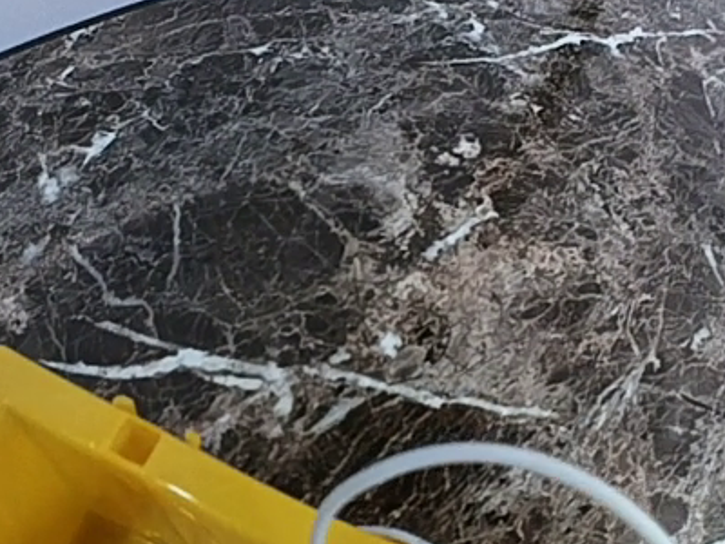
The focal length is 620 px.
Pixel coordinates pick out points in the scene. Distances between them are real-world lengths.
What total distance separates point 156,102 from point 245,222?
7.8cm

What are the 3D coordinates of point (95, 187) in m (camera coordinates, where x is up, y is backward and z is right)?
(0.033, -0.223, -0.102)

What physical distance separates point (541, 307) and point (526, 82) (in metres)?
0.143

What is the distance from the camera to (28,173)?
8.70 inches

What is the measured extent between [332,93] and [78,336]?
0.517 ft

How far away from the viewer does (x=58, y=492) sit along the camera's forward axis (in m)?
0.125

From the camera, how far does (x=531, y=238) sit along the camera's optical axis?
0.814ft

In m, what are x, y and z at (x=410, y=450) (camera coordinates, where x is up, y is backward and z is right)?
(-0.055, -0.188, 0.015)

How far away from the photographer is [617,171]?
0.286m

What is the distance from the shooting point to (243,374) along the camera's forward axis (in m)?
0.192

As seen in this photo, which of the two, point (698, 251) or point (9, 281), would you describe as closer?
point (9, 281)

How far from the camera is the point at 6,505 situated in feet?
0.337

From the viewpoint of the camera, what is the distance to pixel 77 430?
9.6cm

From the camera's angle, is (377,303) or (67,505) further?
(377,303)

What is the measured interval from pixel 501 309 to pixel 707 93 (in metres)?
0.258

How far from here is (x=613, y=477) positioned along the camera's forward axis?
0.194 meters

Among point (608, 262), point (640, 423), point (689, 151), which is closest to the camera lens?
point (640, 423)

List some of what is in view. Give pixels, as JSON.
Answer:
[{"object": "white cable", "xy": [473, 450]}]
